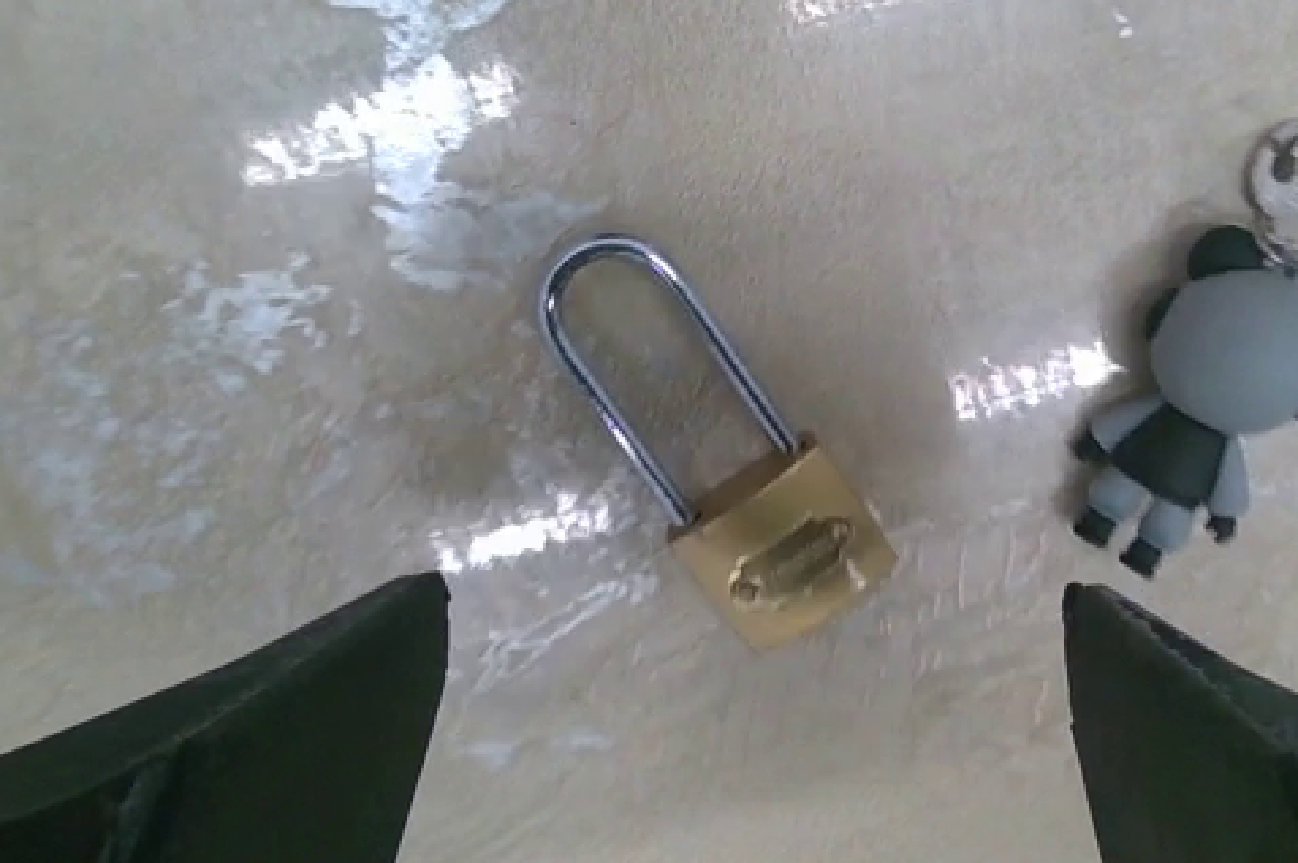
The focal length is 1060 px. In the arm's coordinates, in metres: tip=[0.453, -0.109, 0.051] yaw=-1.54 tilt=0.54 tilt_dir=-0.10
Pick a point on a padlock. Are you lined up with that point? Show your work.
Padlock: pixel (783, 546)
Going straight down, the gripper lands at: (745, 529)
Offset right in the picture ≈ 0.006 m
Offset up in the picture ≈ -0.003 m
Picture right, in the arm's axes = (cos(yaw), sin(yaw)) = (cos(-1.54), sin(-1.54)) = (0.031, -1.000)
Picture up, in the arm's axes = (-sin(yaw), cos(yaw)) = (1.000, 0.031)
Move = offset right × picture right + offset up × picture up = 0.006 × (0.031, -1.000) + (-0.003) × (1.000, 0.031) = (-0.003, -0.006) m
Target = tip + move = (0.453, -0.109) + (-0.003, -0.006) = (0.450, -0.115) m
Distance to move = √((-0.003)² + (-0.006)²) = 0.007 m
Lined up (within 0.02 m)? 0.007 < 0.02, so yes
